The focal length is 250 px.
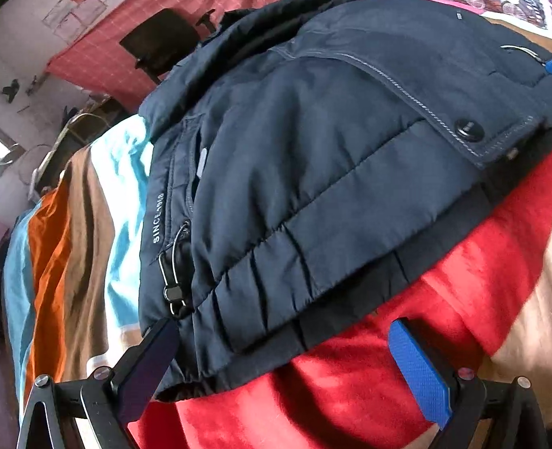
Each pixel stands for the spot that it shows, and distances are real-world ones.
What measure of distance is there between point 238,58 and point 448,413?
0.381m

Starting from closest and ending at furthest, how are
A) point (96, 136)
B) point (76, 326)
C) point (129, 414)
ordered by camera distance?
1. point (129, 414)
2. point (76, 326)
3. point (96, 136)

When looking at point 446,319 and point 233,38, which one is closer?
point 446,319

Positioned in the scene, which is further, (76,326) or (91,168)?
(91,168)

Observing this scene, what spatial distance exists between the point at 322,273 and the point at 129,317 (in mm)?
219

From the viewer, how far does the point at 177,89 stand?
0.287 meters

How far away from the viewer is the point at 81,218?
14.52 inches

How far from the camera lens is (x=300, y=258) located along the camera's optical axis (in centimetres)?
9.5

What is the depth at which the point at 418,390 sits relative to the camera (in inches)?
2.46

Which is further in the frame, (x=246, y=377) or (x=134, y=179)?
(x=134, y=179)

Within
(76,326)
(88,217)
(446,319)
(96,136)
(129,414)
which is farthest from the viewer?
(96,136)

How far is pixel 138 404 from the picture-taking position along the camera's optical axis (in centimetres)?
5.9

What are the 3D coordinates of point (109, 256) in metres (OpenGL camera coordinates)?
(-0.221, -0.036, -0.273)

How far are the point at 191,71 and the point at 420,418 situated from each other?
409mm

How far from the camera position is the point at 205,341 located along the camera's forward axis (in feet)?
0.335

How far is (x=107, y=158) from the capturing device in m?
0.397

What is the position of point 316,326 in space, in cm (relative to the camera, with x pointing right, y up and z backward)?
(1.6, -4.1, -9.4)

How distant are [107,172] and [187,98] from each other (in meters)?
0.225

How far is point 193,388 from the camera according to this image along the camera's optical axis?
106 mm

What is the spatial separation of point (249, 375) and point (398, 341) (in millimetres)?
69

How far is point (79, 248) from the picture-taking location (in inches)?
12.66

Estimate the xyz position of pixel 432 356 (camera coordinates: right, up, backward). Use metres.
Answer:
(0.054, -0.044, -0.064)
